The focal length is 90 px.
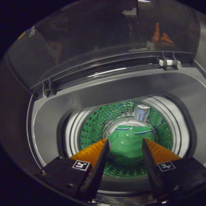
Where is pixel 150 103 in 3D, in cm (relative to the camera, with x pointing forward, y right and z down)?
(16.2, 9.2, -0.1)

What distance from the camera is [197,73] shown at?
0.085 metres

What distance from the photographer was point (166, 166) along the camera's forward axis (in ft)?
0.161

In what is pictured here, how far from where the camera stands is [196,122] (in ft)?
0.297

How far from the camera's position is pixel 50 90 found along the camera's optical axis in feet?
0.529

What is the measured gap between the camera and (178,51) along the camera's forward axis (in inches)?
3.76

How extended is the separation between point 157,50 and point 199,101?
0.406 feet

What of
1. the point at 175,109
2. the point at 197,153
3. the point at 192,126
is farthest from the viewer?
the point at 175,109

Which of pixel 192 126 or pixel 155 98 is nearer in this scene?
pixel 192 126

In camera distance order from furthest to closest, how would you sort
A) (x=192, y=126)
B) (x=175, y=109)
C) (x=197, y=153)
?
1. (x=175, y=109)
2. (x=192, y=126)
3. (x=197, y=153)

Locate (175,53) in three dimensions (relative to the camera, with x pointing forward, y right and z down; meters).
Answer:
(0.102, 0.119, -0.105)

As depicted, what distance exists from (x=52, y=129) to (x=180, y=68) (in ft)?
0.948

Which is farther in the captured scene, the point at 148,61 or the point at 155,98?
the point at 155,98

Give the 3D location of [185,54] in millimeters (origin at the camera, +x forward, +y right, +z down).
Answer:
(93, 143, -110)

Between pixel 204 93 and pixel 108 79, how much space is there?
0.515 feet

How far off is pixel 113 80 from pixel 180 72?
0.368ft

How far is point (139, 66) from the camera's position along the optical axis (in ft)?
0.456

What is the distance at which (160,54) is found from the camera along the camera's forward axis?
114 mm

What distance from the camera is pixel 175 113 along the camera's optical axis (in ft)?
0.434

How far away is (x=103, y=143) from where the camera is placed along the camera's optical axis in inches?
5.44

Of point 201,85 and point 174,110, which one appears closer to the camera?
point 201,85

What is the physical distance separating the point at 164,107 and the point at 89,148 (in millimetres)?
157

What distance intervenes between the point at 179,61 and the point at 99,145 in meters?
0.211
